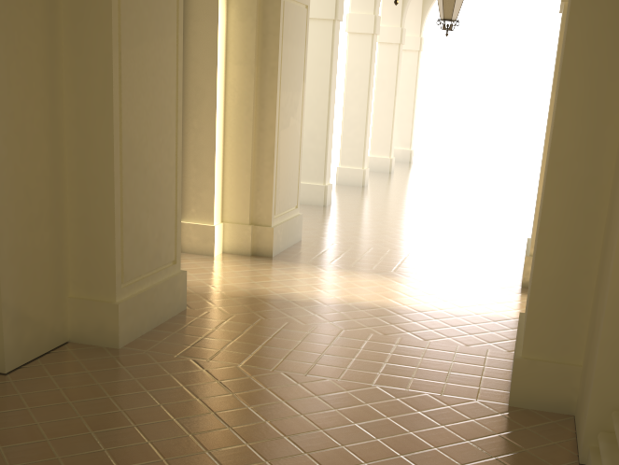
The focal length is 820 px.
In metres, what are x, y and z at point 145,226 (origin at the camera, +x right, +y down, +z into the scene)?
(-1.54, -0.05, 7.87)

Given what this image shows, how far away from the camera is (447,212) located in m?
17.1

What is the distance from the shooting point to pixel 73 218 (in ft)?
24.3

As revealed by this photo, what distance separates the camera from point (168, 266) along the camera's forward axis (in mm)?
8504

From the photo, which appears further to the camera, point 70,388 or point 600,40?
point 70,388

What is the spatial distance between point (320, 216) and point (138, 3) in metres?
8.51

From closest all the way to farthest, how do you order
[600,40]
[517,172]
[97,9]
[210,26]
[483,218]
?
[600,40] → [97,9] → [210,26] → [483,218] → [517,172]

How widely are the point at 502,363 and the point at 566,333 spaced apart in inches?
52.1

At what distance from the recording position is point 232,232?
11740mm

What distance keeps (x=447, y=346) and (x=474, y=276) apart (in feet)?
11.1

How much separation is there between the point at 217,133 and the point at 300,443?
6422mm

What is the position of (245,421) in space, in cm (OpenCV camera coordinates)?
(-48, 140, 598)

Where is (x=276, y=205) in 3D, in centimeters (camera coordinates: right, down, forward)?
(-46, -37, 1186)

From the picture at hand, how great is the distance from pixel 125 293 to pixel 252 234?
14.0 ft

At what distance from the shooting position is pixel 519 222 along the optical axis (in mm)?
16400

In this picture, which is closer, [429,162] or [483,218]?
[483,218]

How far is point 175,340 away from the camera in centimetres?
779

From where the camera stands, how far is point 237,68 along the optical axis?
11382mm

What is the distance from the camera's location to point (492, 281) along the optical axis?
11054 mm

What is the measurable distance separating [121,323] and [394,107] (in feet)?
57.4

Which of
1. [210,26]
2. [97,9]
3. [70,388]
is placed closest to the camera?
[70,388]

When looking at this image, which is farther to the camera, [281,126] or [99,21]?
[281,126]

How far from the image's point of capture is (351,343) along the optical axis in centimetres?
800
